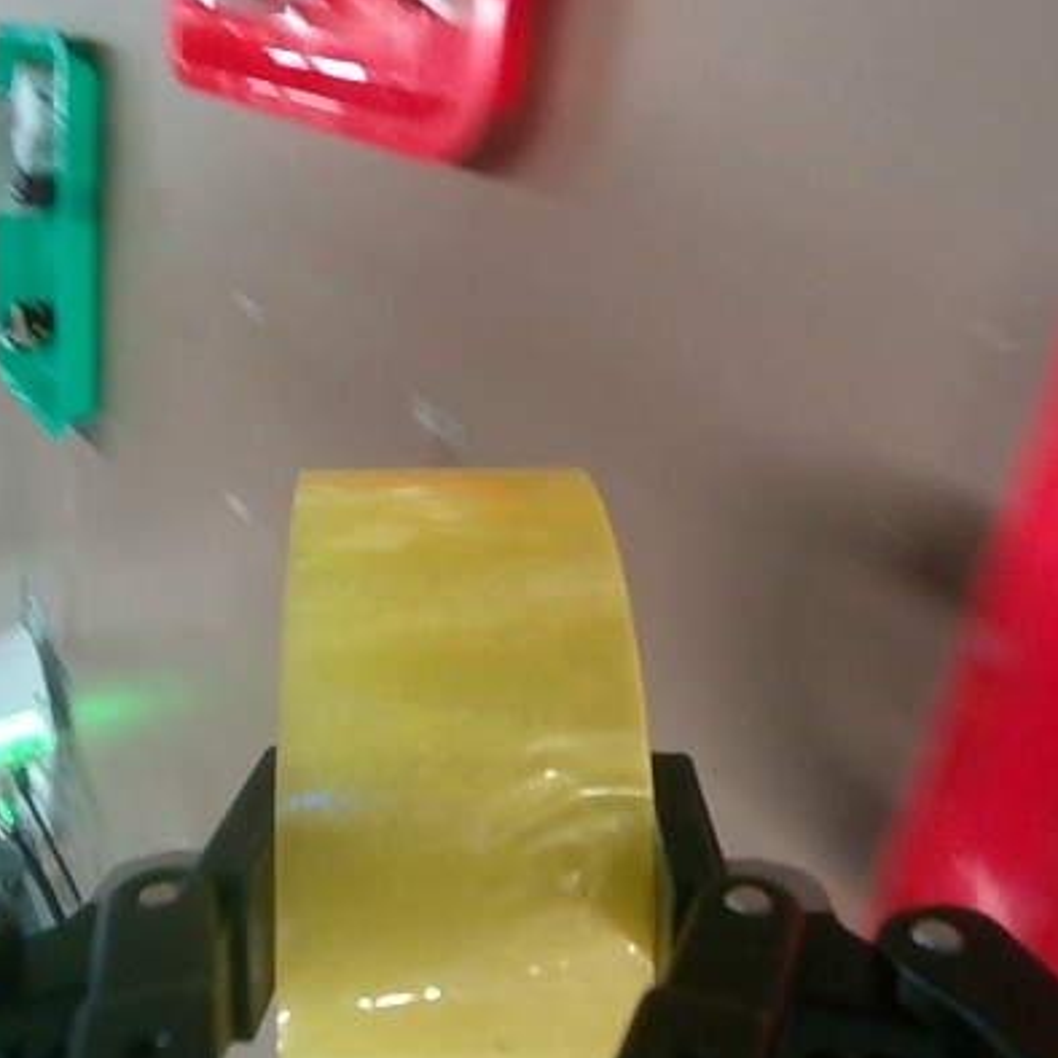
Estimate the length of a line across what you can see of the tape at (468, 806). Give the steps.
Real size ≈ 4.6 cm
Opposite edges: (280, 769), (648, 769)
Size in pixels = 648 − 280 = 368 px
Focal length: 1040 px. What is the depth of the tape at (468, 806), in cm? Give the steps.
Distance from the camera = focal length × real size / size in pixels = 1040 × 4.6 / 368 = 13.0 cm
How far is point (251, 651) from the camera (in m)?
0.65
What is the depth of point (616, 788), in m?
0.13
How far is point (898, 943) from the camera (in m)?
0.11
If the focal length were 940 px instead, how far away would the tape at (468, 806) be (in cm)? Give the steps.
Distance from the camera = focal length × real size / size in pixels = 940 × 4.6 / 368 = 11.8 cm
